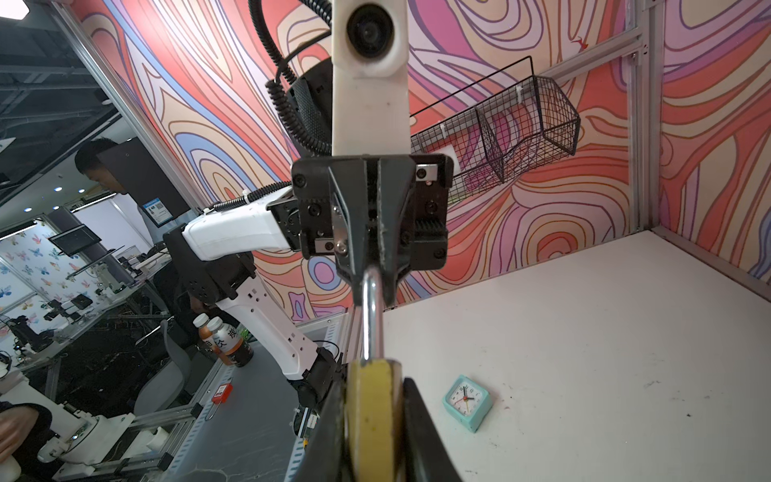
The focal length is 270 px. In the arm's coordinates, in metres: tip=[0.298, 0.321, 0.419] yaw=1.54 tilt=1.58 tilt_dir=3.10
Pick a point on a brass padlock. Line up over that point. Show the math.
Brass padlock: at (371, 417)
Where the gripper would land: below the image
Offset right in the image ~ 0.009 m
Offset up in the image ~ -0.020 m (as if seen from straight overhead; perspective puts the point's pixel above the landing spot)
Image right, in the arm's axes = (cos(yaw), sin(yaw)) = (cos(1.54), sin(1.54)) = (0.031, 1.000)
Image up, in the arm's axes = (-sin(yaw), cos(yaw)) = (-1.000, 0.031)
Move = offset right * image right + offset up * image up = 0.009 * (0.031, 1.000) + (-0.020) * (-1.000, 0.031) = (0.020, 0.008) m
Target = tip + move = (0.298, 0.321) + (0.020, 0.008) = (0.318, 0.329) m
Distance to move = sqrt(0.020**2 + 0.008**2) = 0.022 m
Lined up to begin with (within 0.02 m)? 0.022 >= 0.02, so no
